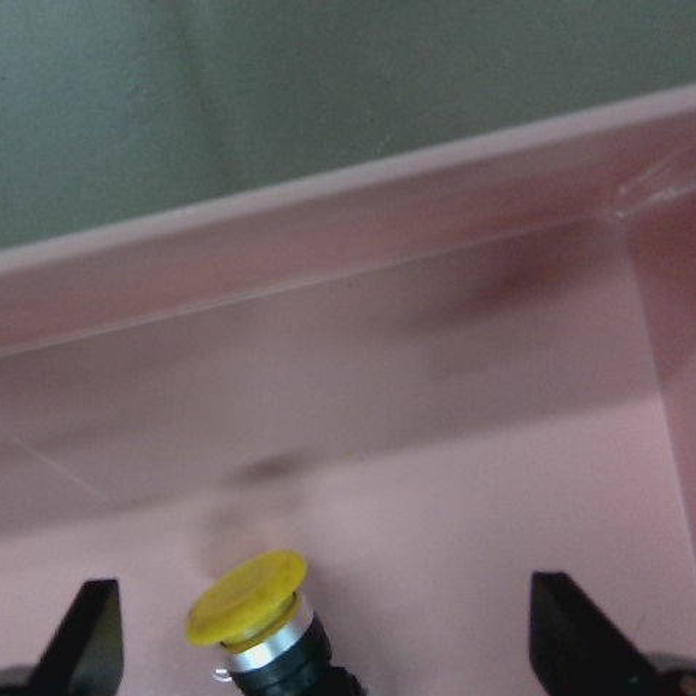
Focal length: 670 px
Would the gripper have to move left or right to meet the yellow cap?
left
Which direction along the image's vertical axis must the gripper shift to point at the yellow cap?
down
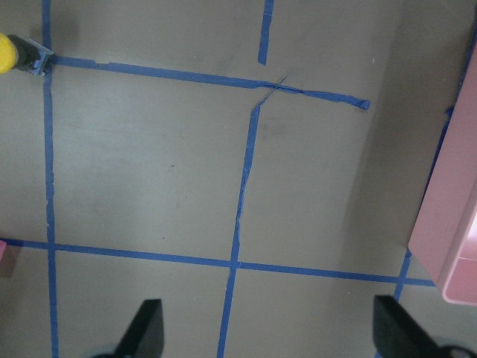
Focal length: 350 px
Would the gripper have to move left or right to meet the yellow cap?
left
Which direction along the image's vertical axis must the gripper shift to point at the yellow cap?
up
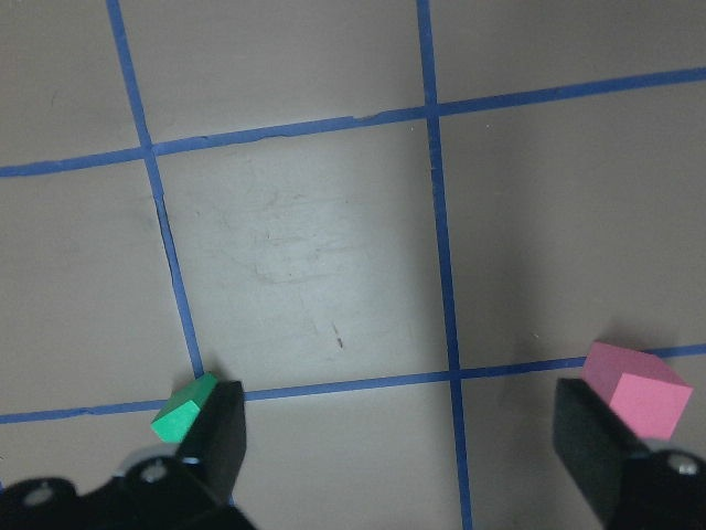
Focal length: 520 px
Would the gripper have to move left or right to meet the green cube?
left
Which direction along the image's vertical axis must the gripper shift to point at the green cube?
down
